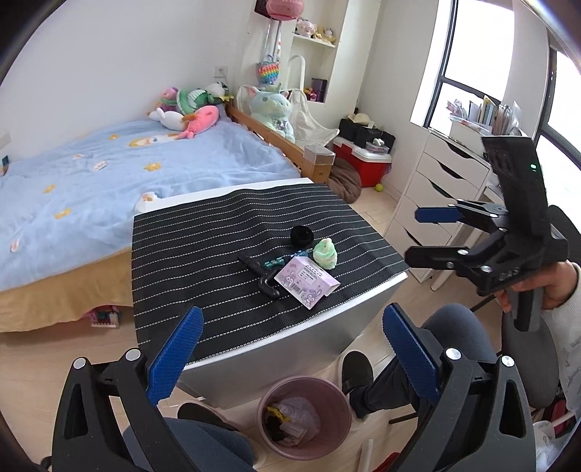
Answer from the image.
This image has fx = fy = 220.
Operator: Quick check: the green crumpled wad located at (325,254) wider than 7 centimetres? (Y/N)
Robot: N
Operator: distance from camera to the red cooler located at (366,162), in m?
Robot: around 1.500 metres
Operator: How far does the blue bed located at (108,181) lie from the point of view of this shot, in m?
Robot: around 0.544 metres
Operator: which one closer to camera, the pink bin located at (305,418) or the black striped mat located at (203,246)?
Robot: the black striped mat
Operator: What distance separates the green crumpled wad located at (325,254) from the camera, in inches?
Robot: around 11.8 inches
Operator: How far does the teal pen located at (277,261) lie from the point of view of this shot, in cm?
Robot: around 30.8 centimetres
